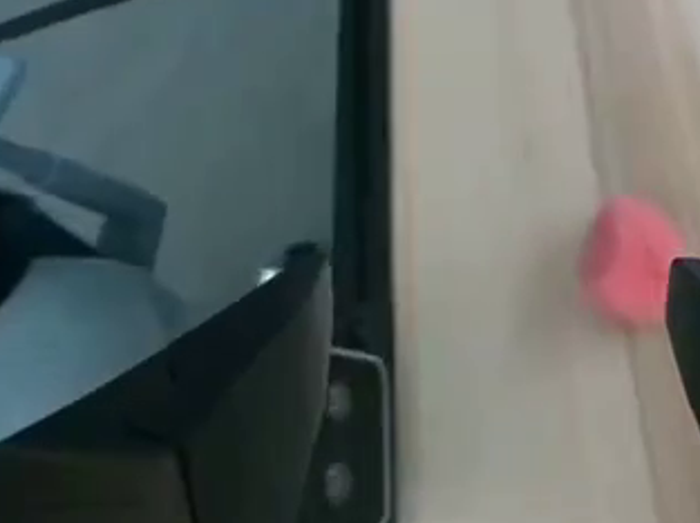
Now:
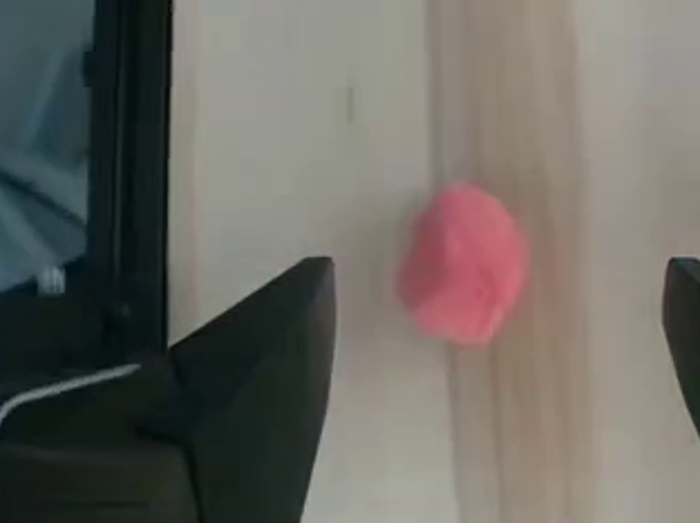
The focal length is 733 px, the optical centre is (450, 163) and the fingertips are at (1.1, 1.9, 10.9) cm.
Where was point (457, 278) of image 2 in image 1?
[626, 272]
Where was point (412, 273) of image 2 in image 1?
[589, 274]
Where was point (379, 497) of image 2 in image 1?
[567, 463]
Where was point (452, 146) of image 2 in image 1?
[612, 173]
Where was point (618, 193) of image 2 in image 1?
out of view
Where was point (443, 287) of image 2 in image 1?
[615, 280]
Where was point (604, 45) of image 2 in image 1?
out of view
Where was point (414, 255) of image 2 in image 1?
[589, 259]
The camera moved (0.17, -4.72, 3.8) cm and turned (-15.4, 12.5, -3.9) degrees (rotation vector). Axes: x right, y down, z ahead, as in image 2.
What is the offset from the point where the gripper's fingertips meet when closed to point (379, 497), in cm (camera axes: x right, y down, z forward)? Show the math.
Same point in image 1: (567, 463)
Lens distortion: small
Without the rotation = (567, 463) rotated by (15.4, -12.5, 3.9) degrees = (390, 251)
Parallax in y = 251 - 497 = -246 px
Pixels from centre = 251 - 163 = 88 px
Depth = (focal length × move down - pixels from centre × move ahead) / parallax = (733 × (-4.72) - 88 × 3.8) / (-246) = (-3459.76 - 334.4) / (-246) = -3794.16 / (-246) = 15.4 cm
Right of the camera = (x - centre x) × depth / focal length = (379 - 450) × 15.4 / 733 = -1.5 cm
Down from the camera = (y - centre y) × depth / focal length = (497 - 163) × 15.4 / 733 = 7.0 cm
From the fingertips = (right, down, depth) - fingertips = (-1.5, 7.0, 15.4) - (1.1, 1.9, 10.9) = (-2.6, 5.1, 4.5) cm
Would closing now pinch that exact spot? no
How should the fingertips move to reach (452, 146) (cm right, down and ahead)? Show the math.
Same point in image 1: (612, 173)
Lens distortion: small
Without the rotation = (612, 173) rotated by (15.4, -12.5, 3.9) degrees = (457, -21)
Parallax in y = -21 - 146 = -167 px
Pixels from centre = -21 - 163 = -184 px
Depth = (focal length × move down - pixels from centre × move ahead) / parallax = (733 × (-4.72) - (-184) × 3.8) / (-167) = (-3459.76 - (-699.2)) / (-167) = -2760.56 / (-167) = 16.5 cm
Right of the camera = (x - centre x) × depth / focal length = (452 - 450) × 16.5 / 733 = 0.0 cm
Down from the camera = (y - centre y) × depth / focal length = (146 - 163) × 16.5 / 733 = -0.4 cm
From the fingertips = (right, down, depth) - fingertips = (0.0, -0.4, 16.5) - (1.1, 1.9, 10.9) = (-1.1, -2.3, 5.6) cm
Would closing now pinch that exact spot? no
